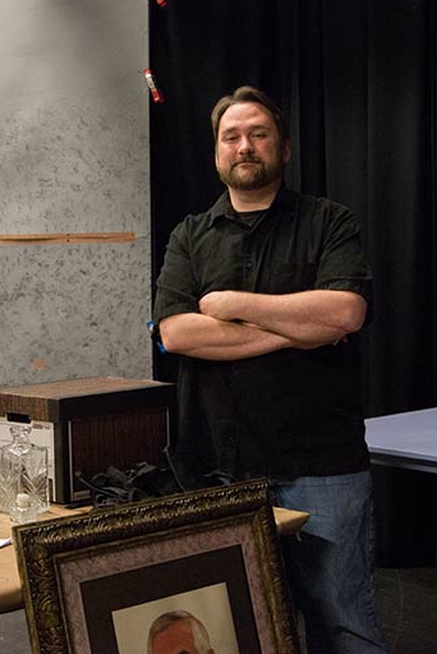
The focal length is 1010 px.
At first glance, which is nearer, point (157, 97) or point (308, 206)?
point (308, 206)

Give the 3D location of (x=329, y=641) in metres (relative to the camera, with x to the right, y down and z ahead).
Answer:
(0.24, 0.69, 2.25)

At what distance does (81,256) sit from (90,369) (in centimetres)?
42

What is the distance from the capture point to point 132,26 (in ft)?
12.5

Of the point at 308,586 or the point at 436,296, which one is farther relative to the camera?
the point at 436,296

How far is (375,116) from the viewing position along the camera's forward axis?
413 cm

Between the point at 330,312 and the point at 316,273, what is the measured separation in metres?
0.12

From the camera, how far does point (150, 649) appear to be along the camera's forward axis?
1.42 m

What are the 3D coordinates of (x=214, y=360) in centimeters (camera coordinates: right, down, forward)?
(-1, 8, 232)

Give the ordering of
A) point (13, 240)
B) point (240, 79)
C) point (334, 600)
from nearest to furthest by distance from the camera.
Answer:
point (334, 600) < point (13, 240) < point (240, 79)

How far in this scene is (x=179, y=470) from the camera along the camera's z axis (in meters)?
2.05

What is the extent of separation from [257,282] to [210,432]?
362 millimetres

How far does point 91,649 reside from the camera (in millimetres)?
1390

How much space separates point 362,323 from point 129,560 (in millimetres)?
1014

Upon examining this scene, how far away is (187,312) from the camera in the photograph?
2.35 metres

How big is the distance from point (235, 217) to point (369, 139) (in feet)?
6.33

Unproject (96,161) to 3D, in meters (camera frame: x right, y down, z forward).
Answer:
(-0.45, -0.62, 3.77)

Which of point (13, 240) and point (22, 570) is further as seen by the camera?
point (13, 240)

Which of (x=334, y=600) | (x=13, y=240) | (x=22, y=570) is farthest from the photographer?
(x=13, y=240)

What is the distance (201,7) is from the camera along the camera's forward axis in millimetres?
4448

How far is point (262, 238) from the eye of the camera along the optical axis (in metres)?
2.34

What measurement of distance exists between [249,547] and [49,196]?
7.66ft

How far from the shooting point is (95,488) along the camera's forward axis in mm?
2029
